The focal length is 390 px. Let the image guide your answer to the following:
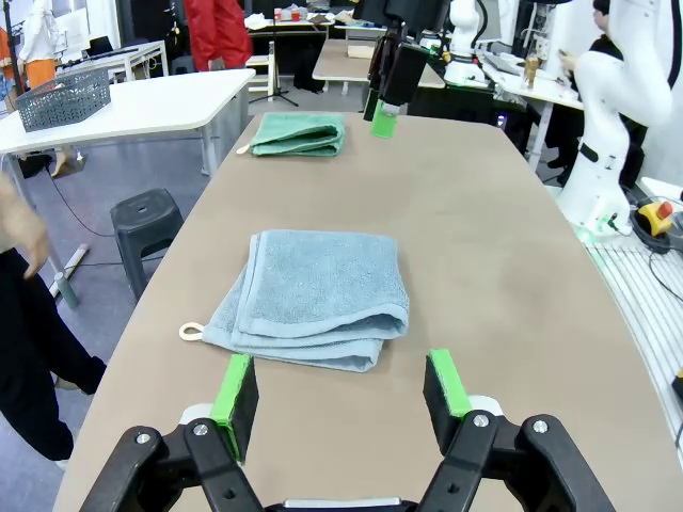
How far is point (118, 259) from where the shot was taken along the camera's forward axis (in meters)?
1.82

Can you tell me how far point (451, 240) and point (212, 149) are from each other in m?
0.96

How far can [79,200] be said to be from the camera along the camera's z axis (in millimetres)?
2259

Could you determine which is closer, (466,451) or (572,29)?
(466,451)

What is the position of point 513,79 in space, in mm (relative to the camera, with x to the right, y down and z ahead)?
(903, -954, 1718)

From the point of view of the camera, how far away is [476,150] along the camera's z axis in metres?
0.75

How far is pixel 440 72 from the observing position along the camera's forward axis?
1.81m

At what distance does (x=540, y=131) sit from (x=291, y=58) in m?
2.94

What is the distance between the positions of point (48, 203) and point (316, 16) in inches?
112.00

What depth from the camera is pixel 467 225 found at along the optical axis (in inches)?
21.19

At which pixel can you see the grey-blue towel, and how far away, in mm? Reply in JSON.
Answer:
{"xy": [317, 296], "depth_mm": 425}

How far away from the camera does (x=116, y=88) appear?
1221 mm

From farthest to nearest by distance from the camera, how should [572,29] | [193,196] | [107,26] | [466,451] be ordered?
[107,26] > [572,29] > [193,196] > [466,451]

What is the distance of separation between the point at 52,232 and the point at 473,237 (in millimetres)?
2496

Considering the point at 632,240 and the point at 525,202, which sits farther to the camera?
the point at 632,240

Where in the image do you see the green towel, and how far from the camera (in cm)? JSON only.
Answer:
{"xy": [300, 134], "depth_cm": 70.3}

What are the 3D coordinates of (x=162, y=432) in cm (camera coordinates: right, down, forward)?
(-15.5, 14.8, 29.3)

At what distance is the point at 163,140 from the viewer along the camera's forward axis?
2962mm

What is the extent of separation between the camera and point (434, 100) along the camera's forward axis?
1.82 m
